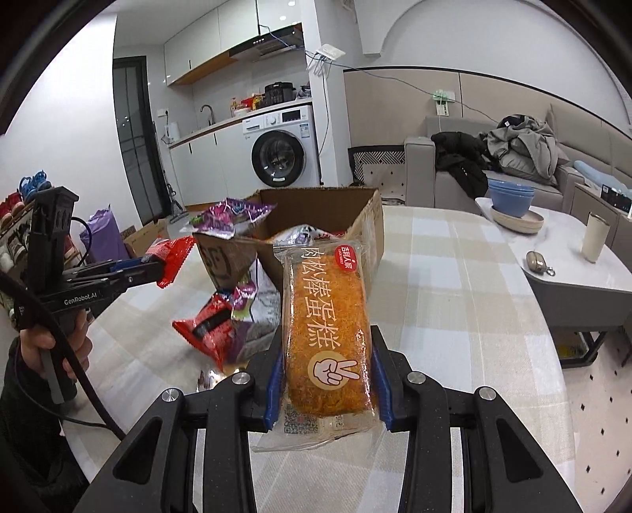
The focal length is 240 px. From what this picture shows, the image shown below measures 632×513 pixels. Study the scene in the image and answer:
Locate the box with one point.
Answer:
(371,221)

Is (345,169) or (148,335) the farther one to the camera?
(345,169)

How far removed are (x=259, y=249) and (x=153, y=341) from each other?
226 mm

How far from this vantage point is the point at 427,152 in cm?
135.0

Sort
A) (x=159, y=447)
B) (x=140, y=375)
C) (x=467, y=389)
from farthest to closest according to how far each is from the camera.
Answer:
(x=140, y=375) > (x=467, y=389) > (x=159, y=447)

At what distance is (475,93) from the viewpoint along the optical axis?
1.47 meters

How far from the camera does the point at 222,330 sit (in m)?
0.23

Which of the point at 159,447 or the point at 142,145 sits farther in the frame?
the point at 142,145

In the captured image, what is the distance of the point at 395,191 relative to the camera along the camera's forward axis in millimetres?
2228

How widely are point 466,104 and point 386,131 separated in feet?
2.89

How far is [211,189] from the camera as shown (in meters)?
2.45

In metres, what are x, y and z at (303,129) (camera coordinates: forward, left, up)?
(1.790, 0.199, 1.220)

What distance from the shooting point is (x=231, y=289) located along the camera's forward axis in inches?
12.40

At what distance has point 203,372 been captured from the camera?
0.22 meters

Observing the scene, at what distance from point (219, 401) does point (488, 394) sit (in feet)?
0.29

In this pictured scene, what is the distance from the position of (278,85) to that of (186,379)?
252.3 cm

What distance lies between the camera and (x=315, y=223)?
396 millimetres

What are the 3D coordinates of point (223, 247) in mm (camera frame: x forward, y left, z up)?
(264, 121, 31)
